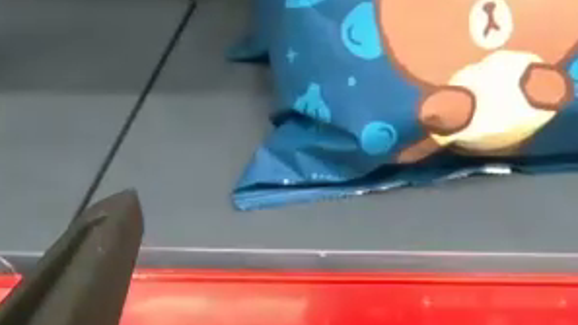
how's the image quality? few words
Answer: Bright but soft and a bit blurry
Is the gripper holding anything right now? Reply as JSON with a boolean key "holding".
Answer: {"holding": false}
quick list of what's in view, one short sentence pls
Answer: A blue bag with a cartoon bear on it, a grey shelf with a red front edge, and a dark gripper finger.
How much further away from here is point [88, 69] than point [318, 18]? Don't use digits.
Answer: one hundred forty-five millimetres
